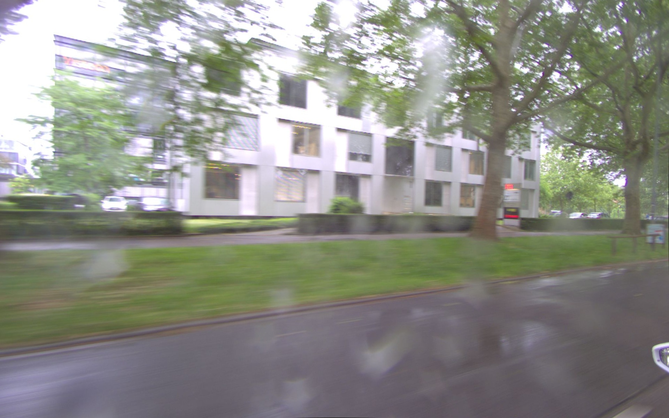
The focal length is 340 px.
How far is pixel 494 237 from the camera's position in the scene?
1376cm

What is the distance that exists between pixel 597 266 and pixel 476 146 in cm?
2993

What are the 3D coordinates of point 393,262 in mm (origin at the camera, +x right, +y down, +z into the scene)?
(1381, 1202, 8406)

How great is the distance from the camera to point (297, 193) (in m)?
26.2

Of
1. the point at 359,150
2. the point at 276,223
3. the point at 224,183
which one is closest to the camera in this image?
the point at 276,223

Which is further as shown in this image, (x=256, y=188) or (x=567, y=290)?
(x=256, y=188)

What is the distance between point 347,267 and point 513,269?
432cm

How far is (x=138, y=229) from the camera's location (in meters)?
11.8

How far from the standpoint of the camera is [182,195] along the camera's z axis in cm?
2394

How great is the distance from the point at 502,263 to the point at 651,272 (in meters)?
3.66

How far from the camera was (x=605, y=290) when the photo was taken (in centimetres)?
657

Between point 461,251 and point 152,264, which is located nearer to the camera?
point 152,264

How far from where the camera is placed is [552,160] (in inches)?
2442

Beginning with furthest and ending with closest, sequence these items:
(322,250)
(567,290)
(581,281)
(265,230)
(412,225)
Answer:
1. (412,225)
2. (265,230)
3. (322,250)
4. (581,281)
5. (567,290)

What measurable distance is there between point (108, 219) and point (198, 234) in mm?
3081

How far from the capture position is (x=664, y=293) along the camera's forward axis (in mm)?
6365

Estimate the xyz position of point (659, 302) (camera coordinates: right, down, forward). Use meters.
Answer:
(5.40, 1.46, 5.74)

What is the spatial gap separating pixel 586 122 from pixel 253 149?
2732 centimetres

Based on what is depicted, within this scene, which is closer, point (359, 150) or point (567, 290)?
point (567, 290)

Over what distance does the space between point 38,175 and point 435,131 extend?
36.5m

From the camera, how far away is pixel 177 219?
1270cm

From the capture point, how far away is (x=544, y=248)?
1166 centimetres

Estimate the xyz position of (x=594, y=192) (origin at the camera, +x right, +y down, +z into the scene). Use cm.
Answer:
(4858, -351, 6461)
